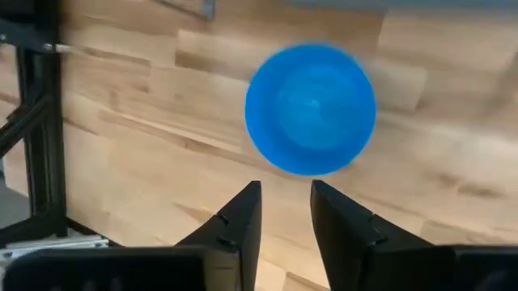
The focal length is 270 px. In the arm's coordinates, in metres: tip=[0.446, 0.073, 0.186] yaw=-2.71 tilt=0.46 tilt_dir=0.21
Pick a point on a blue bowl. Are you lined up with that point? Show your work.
Blue bowl: pixel (312, 109)
Where the gripper would land: (350, 123)
Gap right in the picture ≈ -0.042 m
Gap up in the picture ≈ 0.013 m
Picture right, in the arm's axes = (cos(yaw), sin(yaw)) = (cos(-2.71), sin(-2.71)) = (-0.908, -0.418)
Picture up, in the arm's axes = (-sin(yaw), cos(yaw)) = (0.418, -0.908)
Move = gap right × picture right + gap up × picture up = -0.042 × (-0.908, -0.418) + 0.013 × (0.418, -0.908) = (0.044, 0.006) m
Target = tip + move = (0.446, 0.073) + (0.044, 0.006) = (0.490, 0.079) m
Distance to move = √(0.044² + 0.006²) = 0.044 m
Lined up (within 0.02 m)? 0.044 ≥ 0.02, so no
